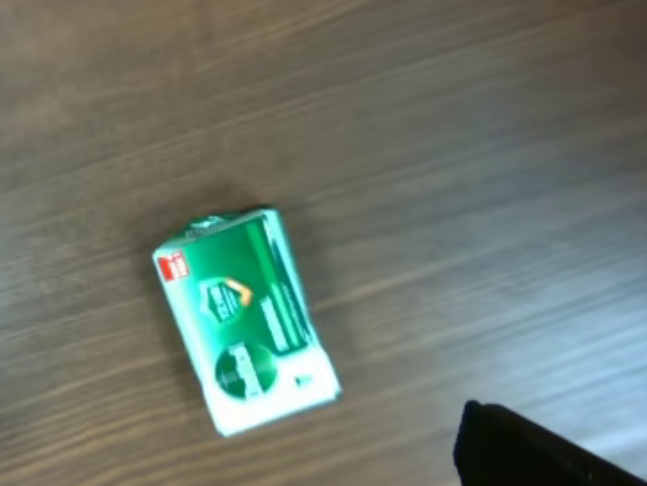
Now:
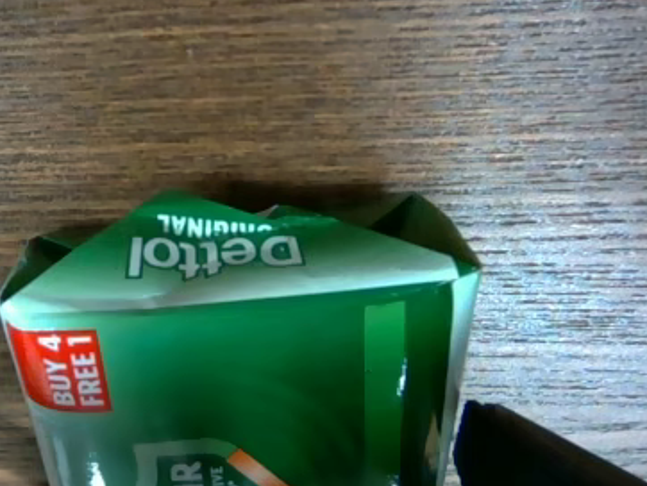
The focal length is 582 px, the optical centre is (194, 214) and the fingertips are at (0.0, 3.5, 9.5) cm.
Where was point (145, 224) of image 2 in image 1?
[189, 228]
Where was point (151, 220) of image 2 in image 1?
[189, 226]
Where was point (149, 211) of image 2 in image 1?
[189, 224]
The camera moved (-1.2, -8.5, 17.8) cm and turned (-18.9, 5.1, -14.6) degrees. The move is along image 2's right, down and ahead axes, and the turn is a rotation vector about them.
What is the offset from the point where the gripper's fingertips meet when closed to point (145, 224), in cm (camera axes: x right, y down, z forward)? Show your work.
Same point in image 1: (189, 228)
Lens distortion: small
Corrected for the turn = (189, 228) rotated by (18.9, -5.1, 14.6) degrees = (157, 23)
Parallax in y = 23 - 224 = -201 px
Pixels from centre = 23 - 214 = -191 px
Depth = (focal length * move down - pixels from centre * move ahead) / parallax = (582 * (-8.5) - (-191) * 17.8) / (-201) = (-4947 - (-3399.8)) / (-201) = -1547.2 / (-201) = 7.7 cm
Right of the camera = (x - centre x) * depth / focal length = (145 - 194) * 7.7 / 582 = -0.6 cm
Down from the camera = (y - centre y) * depth / focal length = (224 - 214) * 7.7 / 582 = 0.1 cm
From the fingertips = (right, down, depth) - fingertips = (-0.6, 0.1, 7.7) - (0.0, 3.5, 9.5) = (-0.6, -3.4, -1.8) cm
Between the fingers? no
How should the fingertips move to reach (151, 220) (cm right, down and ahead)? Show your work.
Same point in image 1: (189, 226)
Lens distortion: small
Corrected for the turn = (189, 226) rotated by (18.9, -5.1, 14.6) degrees = (158, 21)
Parallax in y = 21 - 220 = -199 px
Pixels from centre = 21 - 214 = -193 px
Depth = (focal length * move down - pixels from centre * move ahead) / parallax = (582 * (-8.5) - (-193) * 17.8) / (-199) = (-4947 - (-3435.4)) / (-199) = -1511.6 / (-199) = 7.6 cm
Right of the camera = (x - centre x) * depth / focal length = (151 - 194) * 7.6 / 582 = -0.6 cm
Down from the camera = (y - centre y) * depth / focal length = (220 - 214) * 7.6 / 582 = 0.1 cm
From the fingertips = (right, down, depth) - fingertips = (-0.6, 0.1, 7.6) - (0.0, 3.5, 9.5) = (-0.6, -3.4, -1.9) cm
Between the fingers? no
